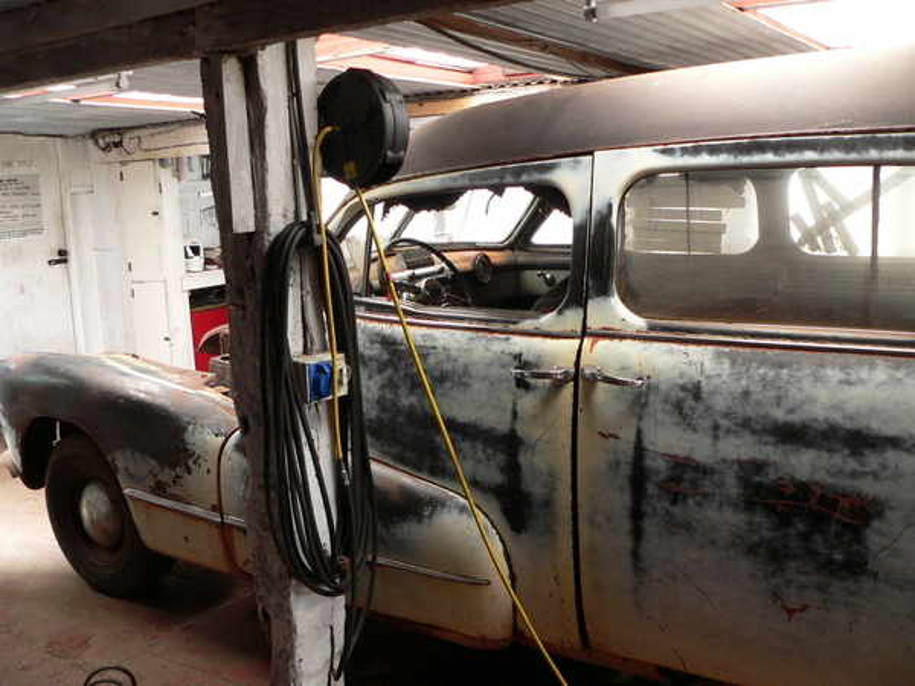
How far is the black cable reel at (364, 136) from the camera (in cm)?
237.7
